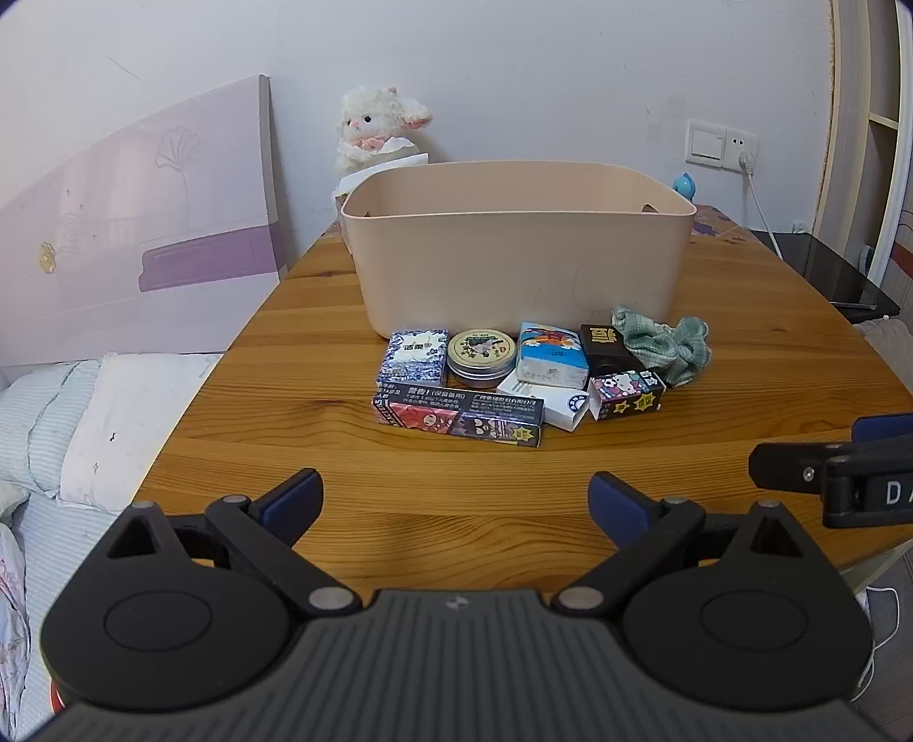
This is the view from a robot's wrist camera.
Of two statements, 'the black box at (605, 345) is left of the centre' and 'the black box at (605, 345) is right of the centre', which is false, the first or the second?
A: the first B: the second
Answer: A
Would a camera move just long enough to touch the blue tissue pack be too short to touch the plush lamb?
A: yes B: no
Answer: A
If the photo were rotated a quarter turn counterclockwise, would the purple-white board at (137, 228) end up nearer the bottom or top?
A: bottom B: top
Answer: A
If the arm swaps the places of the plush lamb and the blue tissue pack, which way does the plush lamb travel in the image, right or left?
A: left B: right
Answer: B
